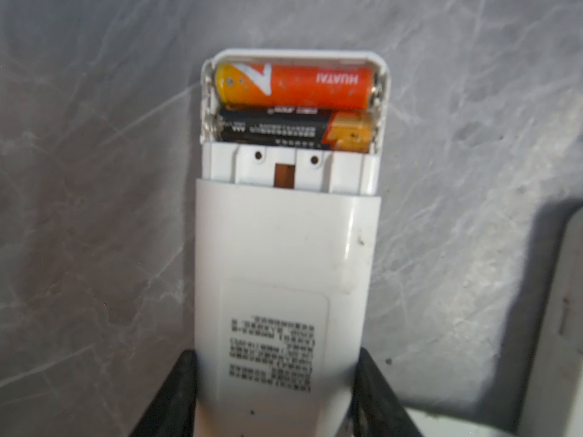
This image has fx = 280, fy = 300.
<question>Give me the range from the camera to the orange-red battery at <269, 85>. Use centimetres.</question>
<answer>7.5 centimetres</answer>
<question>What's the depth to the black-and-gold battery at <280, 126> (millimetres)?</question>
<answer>77 millimetres</answer>
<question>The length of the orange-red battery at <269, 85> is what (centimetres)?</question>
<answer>4.3 centimetres</answer>
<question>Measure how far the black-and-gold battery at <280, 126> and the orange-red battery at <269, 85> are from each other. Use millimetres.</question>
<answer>11 millimetres</answer>
